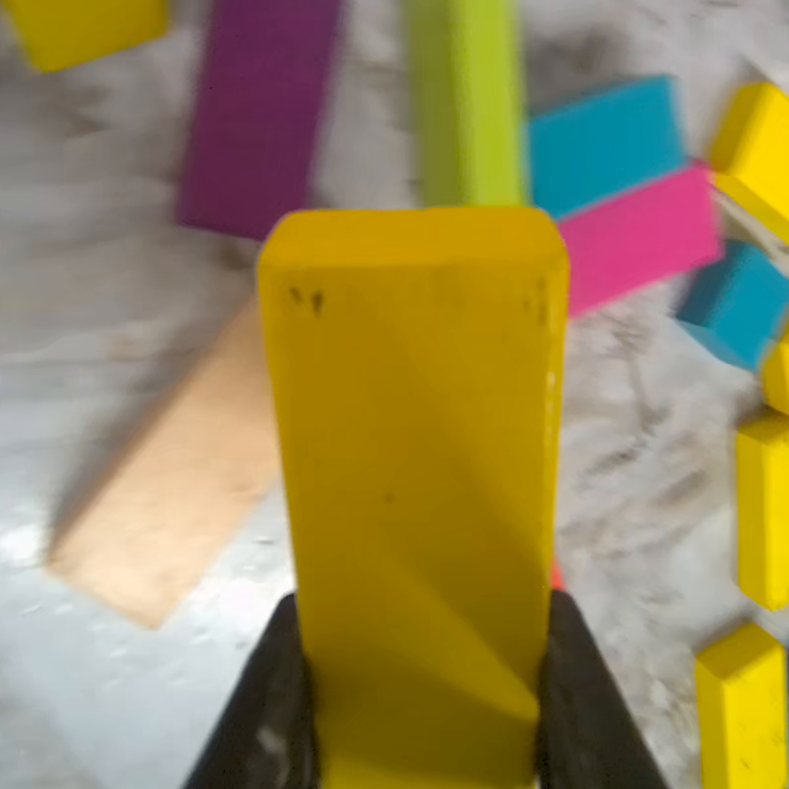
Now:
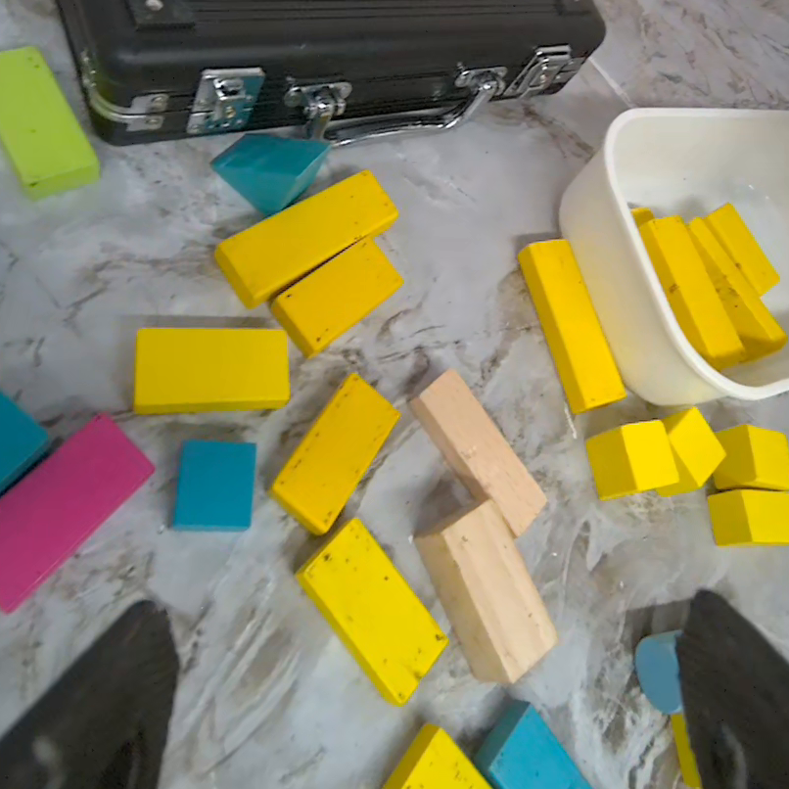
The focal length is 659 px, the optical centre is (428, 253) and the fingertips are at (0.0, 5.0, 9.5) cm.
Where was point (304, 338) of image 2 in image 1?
out of view
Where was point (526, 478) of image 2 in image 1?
out of view
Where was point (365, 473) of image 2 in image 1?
out of view
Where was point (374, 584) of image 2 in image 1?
out of view
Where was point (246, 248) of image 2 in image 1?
out of view
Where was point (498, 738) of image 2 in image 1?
out of view
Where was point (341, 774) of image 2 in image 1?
[680, 622]
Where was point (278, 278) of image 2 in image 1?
out of view
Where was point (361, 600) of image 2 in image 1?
out of view
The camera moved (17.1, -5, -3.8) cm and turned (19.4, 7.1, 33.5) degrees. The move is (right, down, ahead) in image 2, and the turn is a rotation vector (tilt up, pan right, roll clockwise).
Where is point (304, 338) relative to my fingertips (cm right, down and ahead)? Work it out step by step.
Match in image 1: out of view, so can't triangulate
Depth ≈ 29.3 cm
Right of the camera ≈ -5.5 cm
Down from the camera ≈ 3.5 cm
Offset = (right, down, depth) - fingertips = (-5.5, 3.5, 29.3) - (0.0, 5.0, 9.5) = (-5.5, -1.5, 19.8) cm
Between the fingers? no
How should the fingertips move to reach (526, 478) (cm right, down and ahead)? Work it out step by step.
Match in image 1: out of view, so can't triangulate
Depth ≈ 31.0 cm
Right of the camera ≈ 4.6 cm
Down from the camera ≈ 9.9 cm
Offset = (right, down, depth) - fingertips = (4.6, 9.9, 31.0) - (0.0, 5.0, 9.5) = (4.6, 4.9, 21.5) cm
Between the fingers? no
